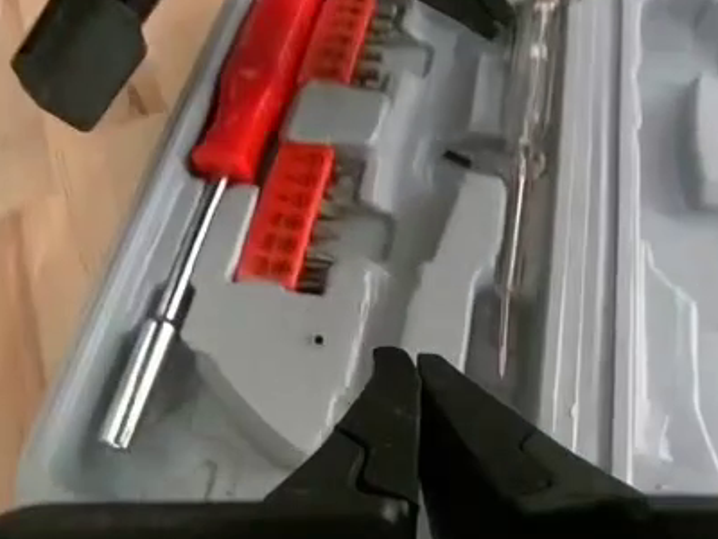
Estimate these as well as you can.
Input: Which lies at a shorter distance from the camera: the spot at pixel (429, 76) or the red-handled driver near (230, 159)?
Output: That would be the red-handled driver near (230, 159).
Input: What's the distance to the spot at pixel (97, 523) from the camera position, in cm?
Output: That's 3.4 cm.
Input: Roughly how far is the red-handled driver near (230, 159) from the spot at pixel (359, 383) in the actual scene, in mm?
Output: I get 78 mm.
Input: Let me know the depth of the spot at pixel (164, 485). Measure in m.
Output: Close to 0.146 m.
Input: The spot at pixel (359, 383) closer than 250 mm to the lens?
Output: Yes
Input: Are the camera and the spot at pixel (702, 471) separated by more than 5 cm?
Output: Yes
